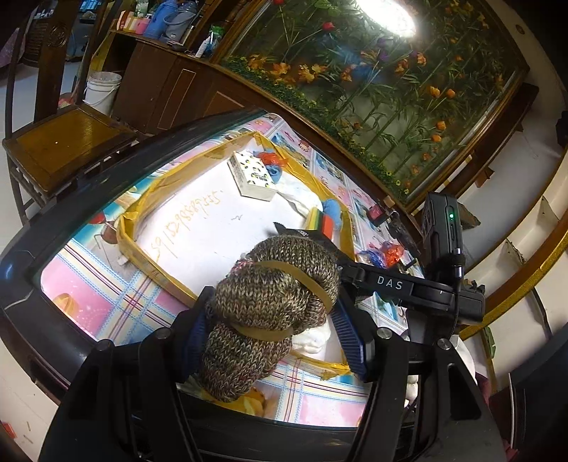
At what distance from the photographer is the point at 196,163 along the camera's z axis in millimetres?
213

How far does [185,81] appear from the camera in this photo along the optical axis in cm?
110.2

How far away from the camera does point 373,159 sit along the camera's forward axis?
1.40 m

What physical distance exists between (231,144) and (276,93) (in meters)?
1.19

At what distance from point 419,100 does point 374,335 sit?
167.3 centimetres

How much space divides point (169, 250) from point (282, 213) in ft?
0.60

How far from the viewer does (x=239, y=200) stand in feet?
0.90

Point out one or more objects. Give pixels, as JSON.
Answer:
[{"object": "white bucket", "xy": [101, 89]}, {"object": "wooden chair", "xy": [60, 142]}]

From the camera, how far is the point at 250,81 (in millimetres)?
1151

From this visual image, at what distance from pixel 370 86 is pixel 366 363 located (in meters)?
1.55

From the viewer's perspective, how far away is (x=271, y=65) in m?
1.09

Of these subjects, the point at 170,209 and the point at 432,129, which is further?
the point at 432,129

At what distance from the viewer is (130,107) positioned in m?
1.13

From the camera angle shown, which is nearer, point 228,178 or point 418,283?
point 418,283

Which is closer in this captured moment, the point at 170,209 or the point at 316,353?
the point at 316,353

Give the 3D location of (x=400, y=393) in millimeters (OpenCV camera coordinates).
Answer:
(38, 47, 43)

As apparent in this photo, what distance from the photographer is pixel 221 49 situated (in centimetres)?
102.0

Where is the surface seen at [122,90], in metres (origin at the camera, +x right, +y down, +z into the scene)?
(-1.093, -1.039, 1.050)
